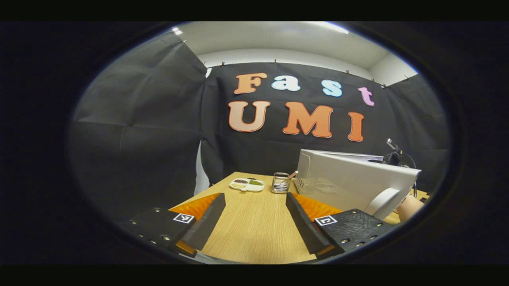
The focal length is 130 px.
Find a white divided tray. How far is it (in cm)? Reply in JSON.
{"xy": [244, 187], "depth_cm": 57.1}
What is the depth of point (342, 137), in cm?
81.8
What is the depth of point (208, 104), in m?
1.062
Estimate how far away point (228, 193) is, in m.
0.499
